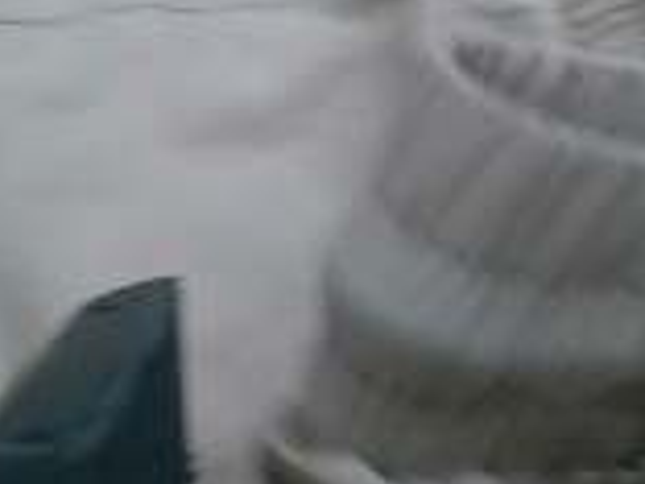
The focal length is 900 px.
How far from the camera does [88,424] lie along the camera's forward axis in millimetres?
71

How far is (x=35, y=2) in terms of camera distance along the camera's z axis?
208mm

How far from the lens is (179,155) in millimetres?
186

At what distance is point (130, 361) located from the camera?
8.1cm

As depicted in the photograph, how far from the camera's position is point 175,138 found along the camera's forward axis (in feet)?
0.61

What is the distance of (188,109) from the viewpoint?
0.625 feet

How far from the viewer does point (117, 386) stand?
7.7cm
